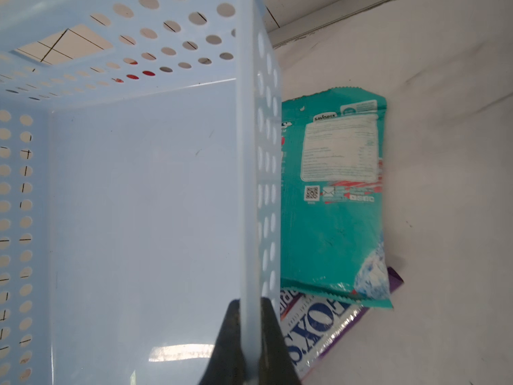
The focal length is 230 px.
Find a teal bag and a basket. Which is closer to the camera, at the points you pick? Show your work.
Teal bag: pixel (332, 125), depth ≈ 21.4 cm
Basket: pixel (108, 175), depth ≈ 16.7 cm
Depths: 16.7 < 21.4
Closer to the camera: basket
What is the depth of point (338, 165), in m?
0.206
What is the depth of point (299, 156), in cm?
23.0
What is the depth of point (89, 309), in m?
0.171
